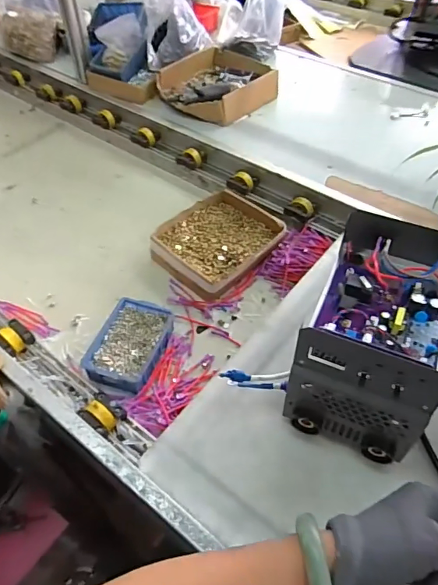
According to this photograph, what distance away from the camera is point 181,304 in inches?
32.14

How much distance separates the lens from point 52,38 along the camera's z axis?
1285mm

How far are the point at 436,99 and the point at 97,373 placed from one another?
1026mm

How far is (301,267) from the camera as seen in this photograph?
2.735 ft

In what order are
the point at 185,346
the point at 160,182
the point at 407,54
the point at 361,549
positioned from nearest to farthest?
the point at 361,549, the point at 185,346, the point at 160,182, the point at 407,54

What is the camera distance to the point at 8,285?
0.863 meters

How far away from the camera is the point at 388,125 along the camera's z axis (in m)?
1.050

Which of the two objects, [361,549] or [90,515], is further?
[90,515]

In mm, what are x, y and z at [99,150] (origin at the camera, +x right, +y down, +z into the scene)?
(-293, -346, 1107)

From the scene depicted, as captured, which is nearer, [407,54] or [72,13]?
[72,13]

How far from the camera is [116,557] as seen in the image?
1.070m

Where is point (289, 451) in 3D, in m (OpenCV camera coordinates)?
(0.089, 0.200, 0.572)

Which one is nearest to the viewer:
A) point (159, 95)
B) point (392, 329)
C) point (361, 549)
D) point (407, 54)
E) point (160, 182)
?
point (361, 549)

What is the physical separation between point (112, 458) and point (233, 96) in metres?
0.822

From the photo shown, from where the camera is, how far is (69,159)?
3.595 ft

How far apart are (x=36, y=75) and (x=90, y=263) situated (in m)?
0.721

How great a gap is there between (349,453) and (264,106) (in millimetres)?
871

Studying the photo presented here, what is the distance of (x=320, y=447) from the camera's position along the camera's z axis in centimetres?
57.0

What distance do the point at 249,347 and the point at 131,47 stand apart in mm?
873

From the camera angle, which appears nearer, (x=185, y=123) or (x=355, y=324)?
(x=355, y=324)

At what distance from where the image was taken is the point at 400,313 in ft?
1.636

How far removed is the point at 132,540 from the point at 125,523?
0.041 metres

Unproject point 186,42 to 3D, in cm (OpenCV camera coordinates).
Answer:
(-8.1, -62.4, 112.9)
